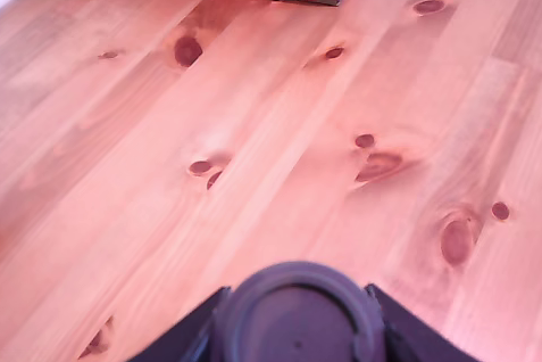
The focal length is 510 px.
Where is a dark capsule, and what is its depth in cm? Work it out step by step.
Position in the image: (298, 353)
Edge pixels: (211, 357), (382, 357)
Size in pixels = 382 - 211 = 171 px
Physical size ≈ 3.2 cm
Distance = focal length · physical size / size in pixels = 510 · 3.2 / 171 = 9.5 cm
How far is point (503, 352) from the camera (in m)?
0.294
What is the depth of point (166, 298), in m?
0.331
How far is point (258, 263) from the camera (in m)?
0.340
